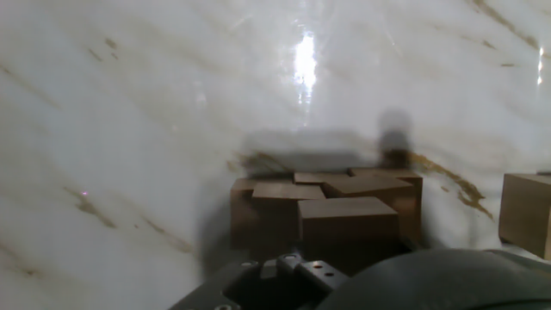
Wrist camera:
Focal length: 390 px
### Where along the depth axis is the spot at pixel (x=39, y=34), counting from the camera, in cm?
~33.0 cm

### need distance the spot at pixel (x=152, y=248) to the spot at pixel (x=448, y=108)
Give it in cm.
~29.0 cm

### What distance is there between the spot at pixel (x=362, y=149) and the spot at pixel (x=192, y=108), in cm?
~15.4 cm

### How far does the spot at pixel (x=84, y=241) lie from the point of view of this shot, in cm?
~35.2 cm

### Quick one: depth of the spot at pixel (x=448, y=108), in cm?
~34.1 cm

### Find the distance between the spot at pixel (x=192, y=108) and the camera. Give it in cm.
~33.9 cm

### Estimate the camera's range to the spot at pixel (x=362, y=149). Give it in cm.
~34.5 cm

### If I'm looking through this camera, how far away is the spot at pixel (x=152, y=248), in cm?
~35.3 cm

